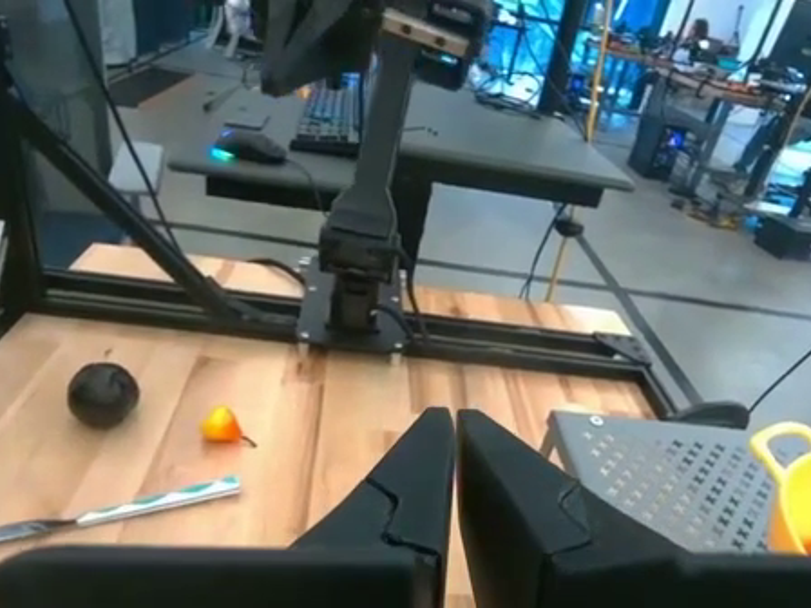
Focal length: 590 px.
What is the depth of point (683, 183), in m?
4.732
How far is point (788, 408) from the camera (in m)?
2.382
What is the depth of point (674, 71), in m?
4.859
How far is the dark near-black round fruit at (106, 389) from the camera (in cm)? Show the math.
Real size ~ 5.5 cm
Edge pixels: (78, 418), (125, 371)
Apparent size = sqrt((125 - 78)**2 + (418 - 371)**2) = 66 px
Depth = focal length * real size / apparent size = 590 * 5.5 / 66 = 49.2 cm
